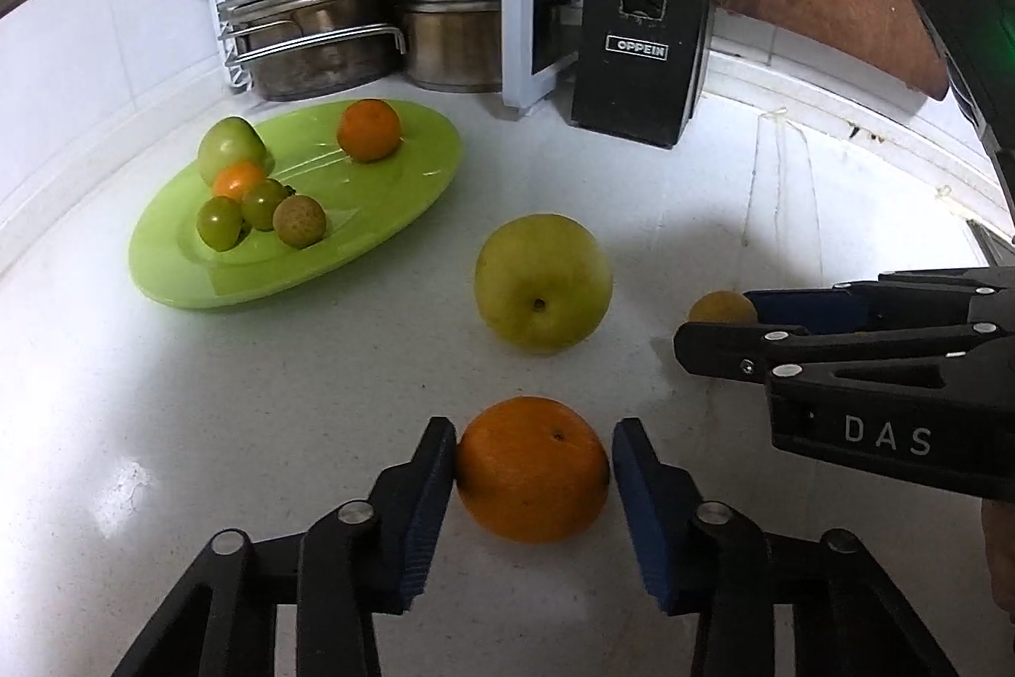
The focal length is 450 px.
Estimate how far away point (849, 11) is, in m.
0.26
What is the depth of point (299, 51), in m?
0.33
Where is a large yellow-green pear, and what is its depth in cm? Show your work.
Location: (543, 283)
Endpoints: (523, 216), (561, 350)
Apparent size = sqrt((561 - 523)^2 + (350 - 216)^2) = 139 px
Actual size: about 4.8 cm
Depth = focal length * actual size / apparent size = 450 * 4.8 / 139 = 15.5 cm
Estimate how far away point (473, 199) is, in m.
0.24
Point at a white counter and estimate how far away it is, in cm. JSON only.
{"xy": [175, 476], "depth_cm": 12.1}
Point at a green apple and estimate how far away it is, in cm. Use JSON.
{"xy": [230, 149], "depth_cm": 21.9}
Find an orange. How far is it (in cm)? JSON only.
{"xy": [533, 469], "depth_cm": 10.2}
